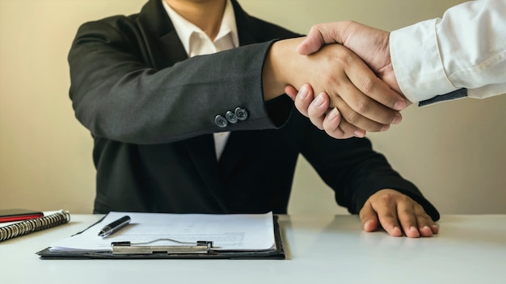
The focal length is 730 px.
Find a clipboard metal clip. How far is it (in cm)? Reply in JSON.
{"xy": [162, 248], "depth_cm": 68.1}
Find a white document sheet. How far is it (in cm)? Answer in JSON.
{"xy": [179, 231], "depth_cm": 75.8}
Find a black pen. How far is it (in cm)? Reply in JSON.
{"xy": [114, 226], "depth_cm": 75.9}
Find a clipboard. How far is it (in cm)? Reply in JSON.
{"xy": [170, 252], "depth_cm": 67.9}
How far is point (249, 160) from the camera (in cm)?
107.1
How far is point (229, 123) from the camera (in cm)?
79.8
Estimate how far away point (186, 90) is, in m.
0.808
